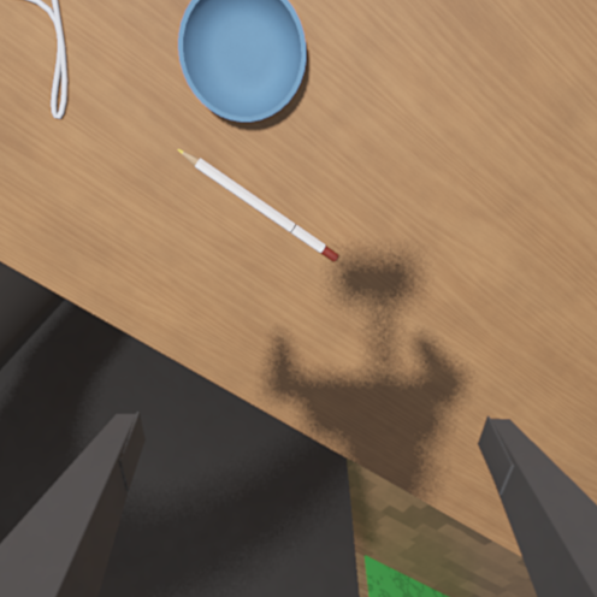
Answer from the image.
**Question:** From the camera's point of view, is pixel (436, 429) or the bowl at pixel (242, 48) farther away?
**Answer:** Looks like pixel (436, 429).

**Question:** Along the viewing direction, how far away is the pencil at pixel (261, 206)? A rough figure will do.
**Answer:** I'd say 36 centimetres.

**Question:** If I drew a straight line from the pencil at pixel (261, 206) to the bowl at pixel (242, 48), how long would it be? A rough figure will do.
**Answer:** That's roughly 11 centimetres.

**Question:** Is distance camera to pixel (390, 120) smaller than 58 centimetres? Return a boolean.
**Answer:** True

